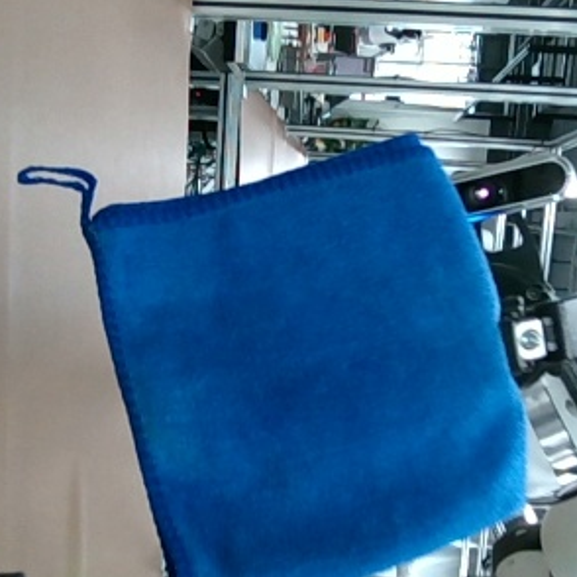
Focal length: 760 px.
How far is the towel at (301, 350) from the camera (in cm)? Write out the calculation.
True span ≈ 15.8 cm
Endpoints: (240, 186), (382, 569)
Span in the image = √((382 - 240)² + (569 - 186)²) = 408 px
Depth = focal length · true span / span in the image = 760 · 15.8 / 408 = 29.4 cm
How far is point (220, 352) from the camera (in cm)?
29.2
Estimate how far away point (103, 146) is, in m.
1.042
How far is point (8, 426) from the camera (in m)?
0.825
